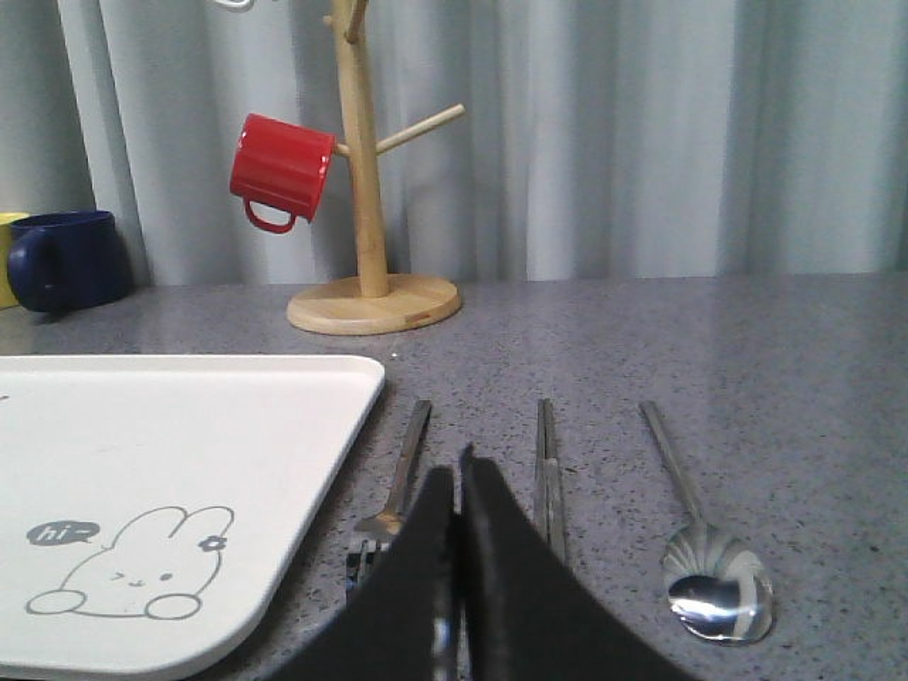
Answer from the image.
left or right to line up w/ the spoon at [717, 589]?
right
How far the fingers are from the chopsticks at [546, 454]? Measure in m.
0.243 metres
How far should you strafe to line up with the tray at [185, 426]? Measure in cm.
left by 15.6 centimetres
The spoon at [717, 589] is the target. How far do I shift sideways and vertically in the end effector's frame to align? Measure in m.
right by 0.090 metres, down by 0.103 metres
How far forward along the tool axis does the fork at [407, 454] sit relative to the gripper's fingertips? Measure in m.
0.213 metres
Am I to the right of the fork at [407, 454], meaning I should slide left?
yep
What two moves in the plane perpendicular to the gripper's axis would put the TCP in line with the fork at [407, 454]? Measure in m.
left by 0.026 metres, down by 0.117 metres
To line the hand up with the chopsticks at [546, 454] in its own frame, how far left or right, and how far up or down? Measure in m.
right by 0.045 metres, down by 0.114 metres
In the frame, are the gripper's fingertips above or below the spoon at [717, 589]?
above
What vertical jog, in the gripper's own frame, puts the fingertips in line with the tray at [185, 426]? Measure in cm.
down by 12.5 centimetres
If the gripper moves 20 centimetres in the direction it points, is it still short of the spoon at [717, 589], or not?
nope
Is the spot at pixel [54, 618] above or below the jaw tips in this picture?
below
